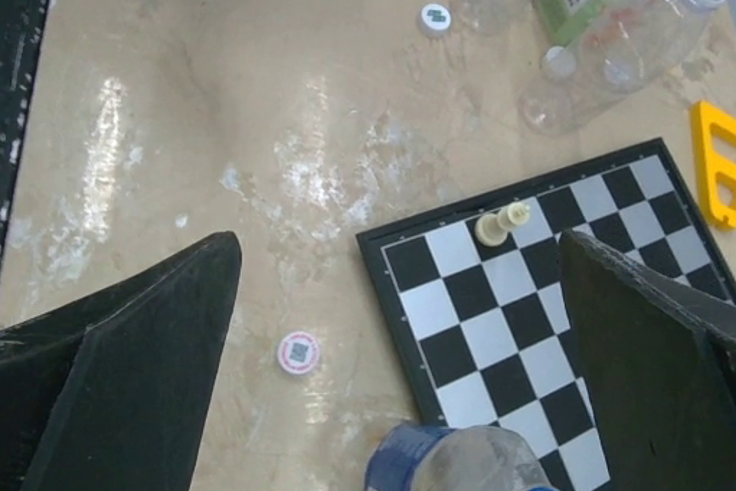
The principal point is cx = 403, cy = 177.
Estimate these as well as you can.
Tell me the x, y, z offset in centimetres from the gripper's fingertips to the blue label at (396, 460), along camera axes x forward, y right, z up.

(13.7, -0.2, -12.6)

